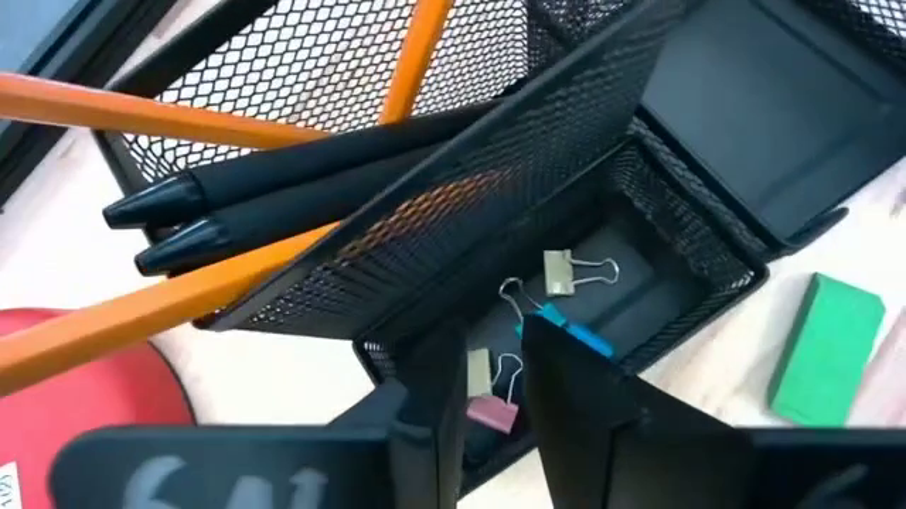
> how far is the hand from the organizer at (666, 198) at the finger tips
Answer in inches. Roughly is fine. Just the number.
3
